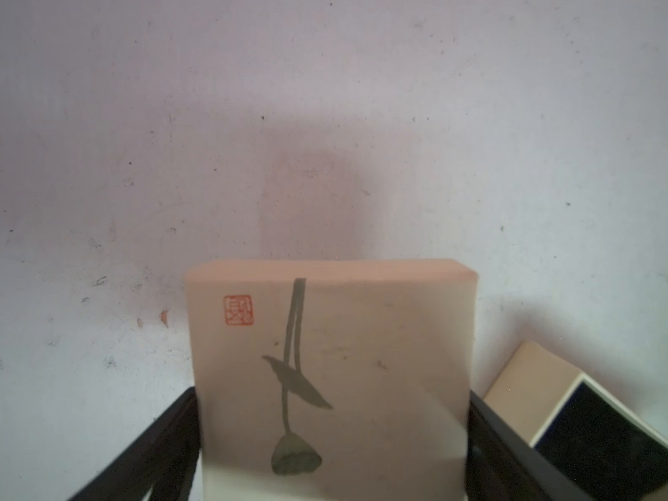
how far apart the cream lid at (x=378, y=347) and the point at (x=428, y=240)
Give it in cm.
7.4 centimetres.
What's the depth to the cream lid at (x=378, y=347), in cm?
8.1 centimetres.
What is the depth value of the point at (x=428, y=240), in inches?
5.5 inches.
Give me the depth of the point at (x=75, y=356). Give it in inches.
5.3 inches.
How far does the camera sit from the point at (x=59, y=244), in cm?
13.0 centimetres.
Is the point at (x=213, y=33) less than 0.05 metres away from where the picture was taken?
No.
